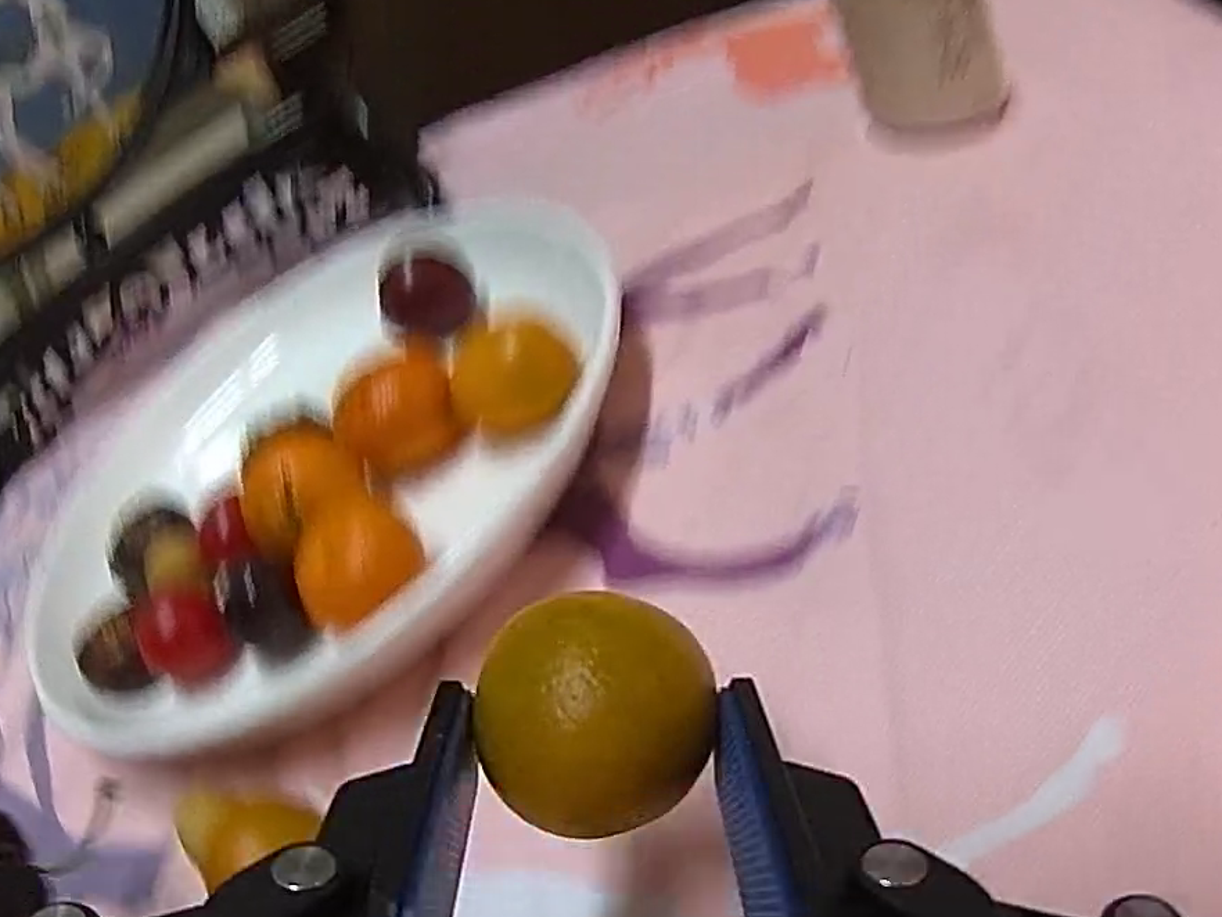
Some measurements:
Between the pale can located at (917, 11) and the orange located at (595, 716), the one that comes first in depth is the orange.
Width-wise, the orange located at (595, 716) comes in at 3.4 centimetres.
